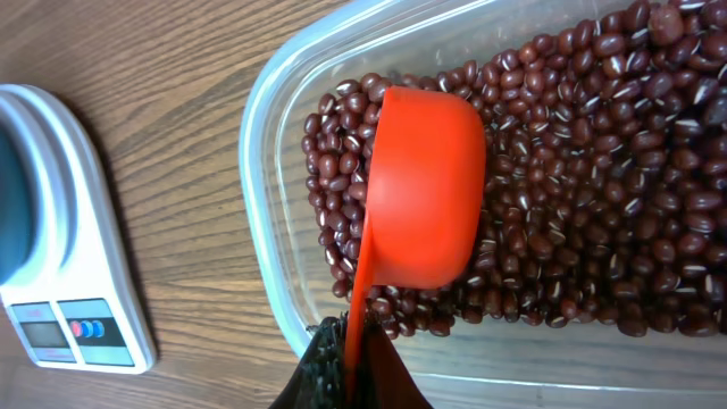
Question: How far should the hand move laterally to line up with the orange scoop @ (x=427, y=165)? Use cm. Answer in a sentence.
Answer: The lateral shift required before the jaws line up with the orange scoop @ (x=427, y=165) is 1.7 cm right.

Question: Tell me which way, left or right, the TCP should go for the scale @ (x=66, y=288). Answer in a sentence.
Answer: To line up with the scale @ (x=66, y=288), the gripper must shift left.

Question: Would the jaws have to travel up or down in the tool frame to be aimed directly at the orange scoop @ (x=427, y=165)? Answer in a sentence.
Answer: To aim directly at the orange scoop @ (x=427, y=165), the end effector must shift, in its own frame, up.

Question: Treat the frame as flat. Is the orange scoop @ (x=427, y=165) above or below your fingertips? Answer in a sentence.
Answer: In the frame, the orange scoop @ (x=427, y=165) is above the fingertips.

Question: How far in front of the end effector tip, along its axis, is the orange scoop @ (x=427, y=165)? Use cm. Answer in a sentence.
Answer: The remaining forward travel before the fingers are even with the orange scoop @ (x=427, y=165) is 1.9 cm.

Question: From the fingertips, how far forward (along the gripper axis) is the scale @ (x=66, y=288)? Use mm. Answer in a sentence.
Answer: Depth-wise, along the approach, the scale @ (x=66, y=288) lies in front of the fingers by 143 mm.

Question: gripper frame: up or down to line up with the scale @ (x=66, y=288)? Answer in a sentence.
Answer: In gripper coordinates, pointing straight at the scale @ (x=66, y=288) requires the gripper to move down.

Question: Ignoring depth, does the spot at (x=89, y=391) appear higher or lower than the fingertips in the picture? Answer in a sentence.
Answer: The spot at (x=89, y=391) is lower in the picture.

